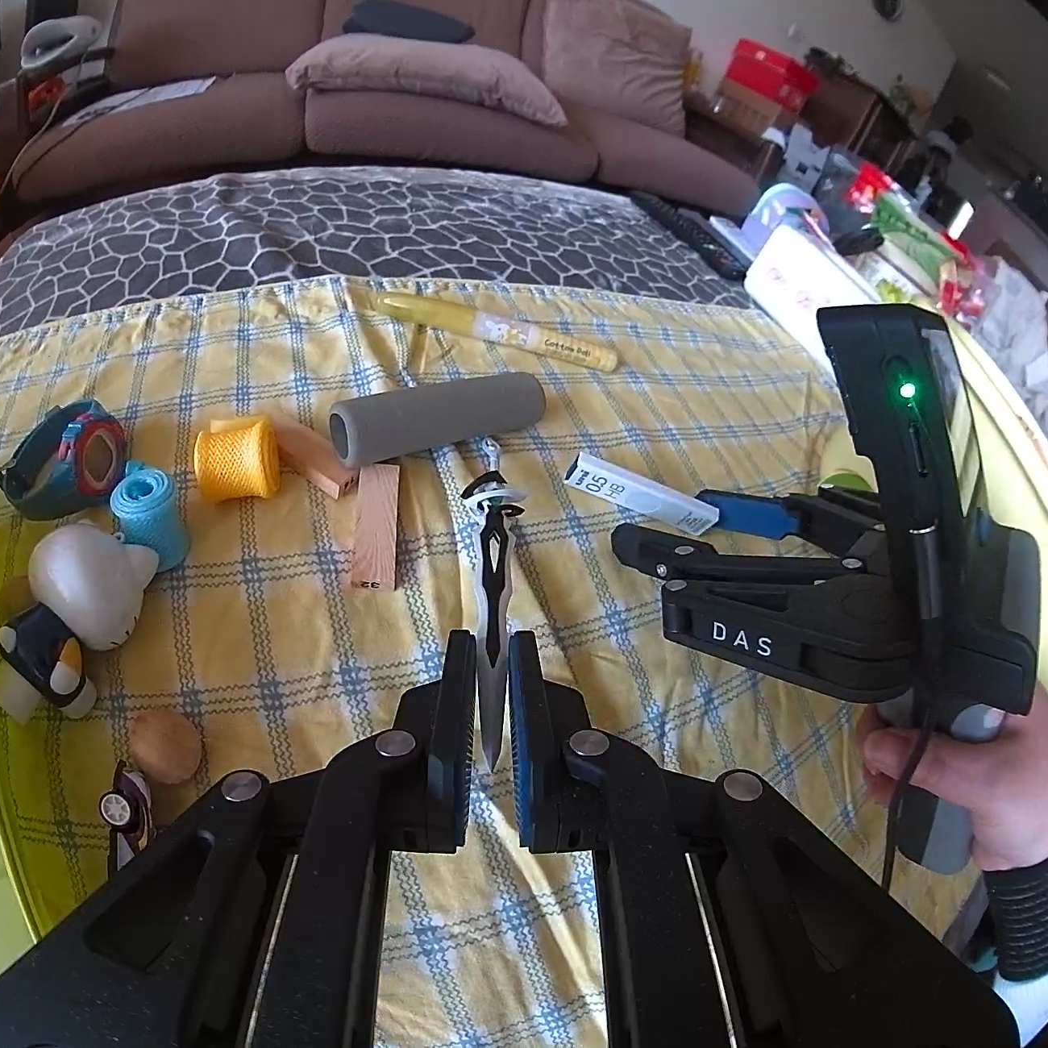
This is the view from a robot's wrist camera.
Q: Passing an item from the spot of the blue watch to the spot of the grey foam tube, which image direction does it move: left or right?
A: Right
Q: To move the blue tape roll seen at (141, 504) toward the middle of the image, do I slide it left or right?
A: Right
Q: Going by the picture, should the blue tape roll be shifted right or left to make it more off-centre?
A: Left
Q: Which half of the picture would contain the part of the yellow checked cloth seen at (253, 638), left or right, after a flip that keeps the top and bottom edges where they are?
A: Right
